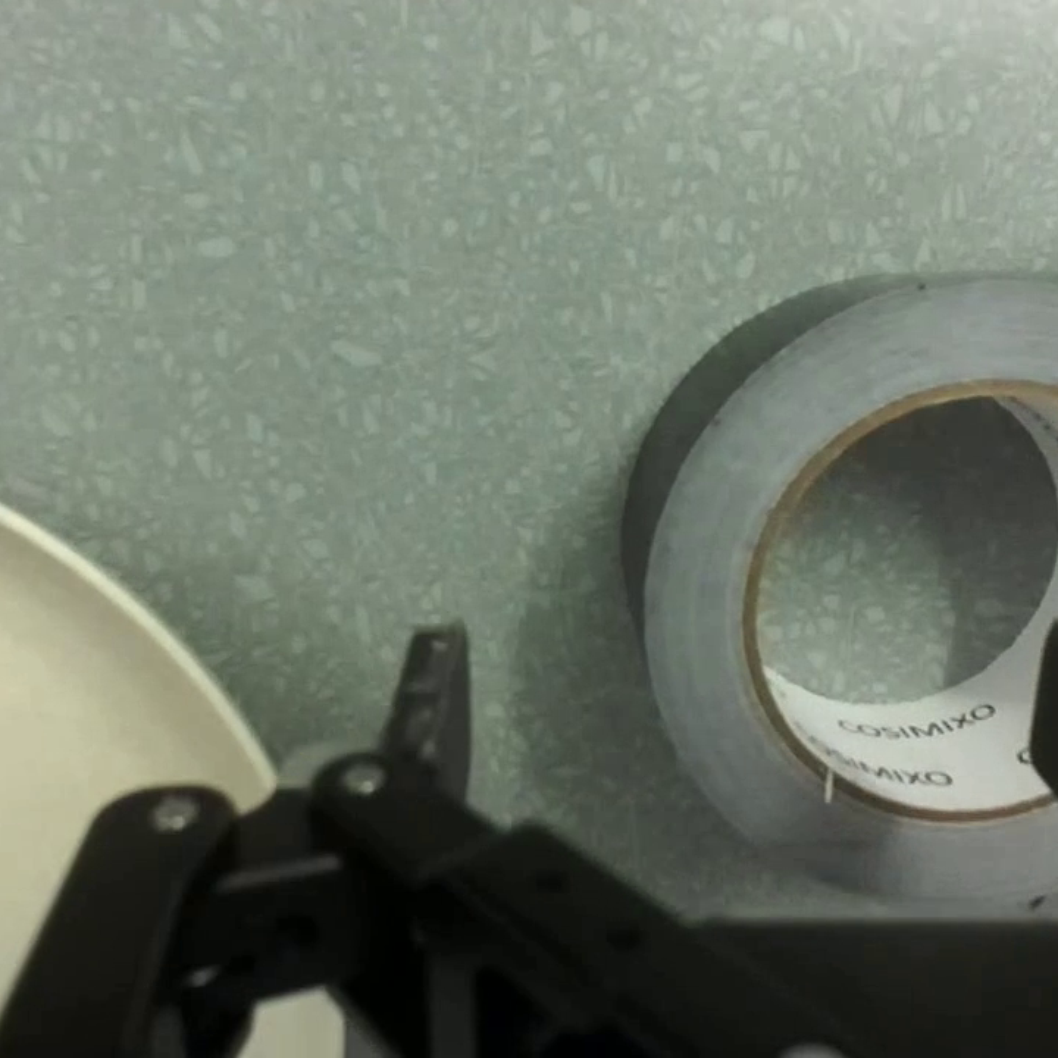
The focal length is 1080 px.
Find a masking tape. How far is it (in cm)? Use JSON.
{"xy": [883, 791], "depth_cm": 20.2}
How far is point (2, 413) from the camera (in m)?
0.235
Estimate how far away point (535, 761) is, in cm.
25.3
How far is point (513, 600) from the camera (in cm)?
24.5
